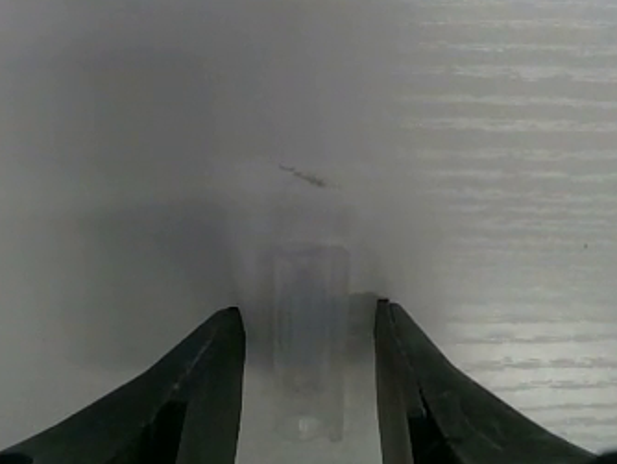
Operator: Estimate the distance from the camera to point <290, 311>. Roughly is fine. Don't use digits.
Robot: One hundred fifty-two millimetres.
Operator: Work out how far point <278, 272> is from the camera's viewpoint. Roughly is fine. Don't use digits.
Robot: One hundred forty-nine millimetres.
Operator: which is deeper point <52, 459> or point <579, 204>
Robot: Point <579, 204>.
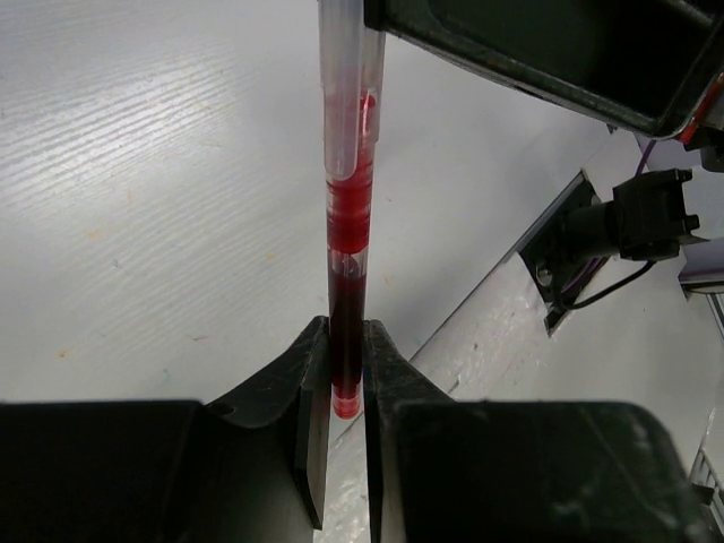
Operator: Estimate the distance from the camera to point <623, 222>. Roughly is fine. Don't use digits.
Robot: Four hundred fifty-two millimetres.
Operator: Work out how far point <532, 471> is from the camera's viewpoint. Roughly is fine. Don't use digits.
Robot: Thirty-one millimetres.
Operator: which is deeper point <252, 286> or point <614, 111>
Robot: Point <252, 286>.
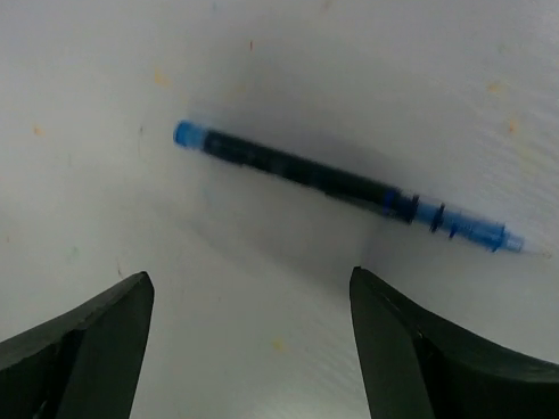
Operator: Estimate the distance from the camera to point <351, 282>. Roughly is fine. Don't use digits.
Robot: One hundred fifty-two millimetres.
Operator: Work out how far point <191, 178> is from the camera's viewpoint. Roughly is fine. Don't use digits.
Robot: One hundred sixty-five millimetres.
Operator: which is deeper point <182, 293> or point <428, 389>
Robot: Point <182, 293>.
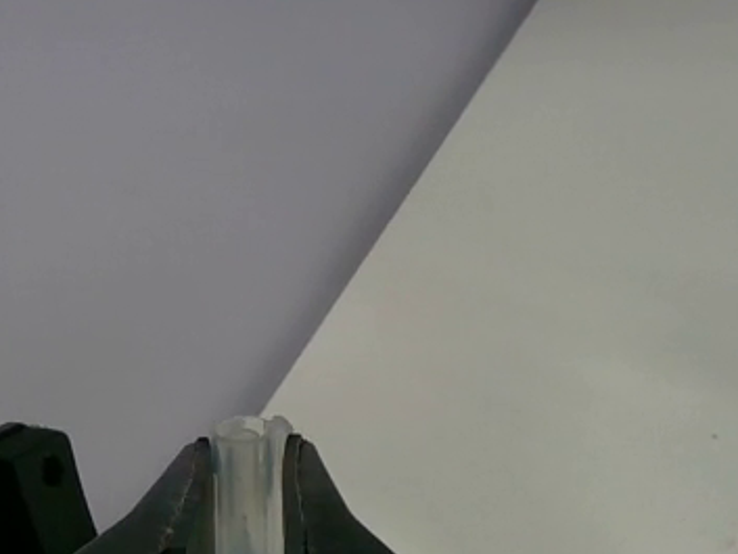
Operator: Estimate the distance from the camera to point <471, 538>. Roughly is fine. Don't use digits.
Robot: Four hundred eleven millimetres.
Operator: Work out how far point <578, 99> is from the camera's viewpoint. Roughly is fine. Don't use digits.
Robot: Five hundred fifty-five millimetres.
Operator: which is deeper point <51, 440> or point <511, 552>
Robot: Point <511, 552>.
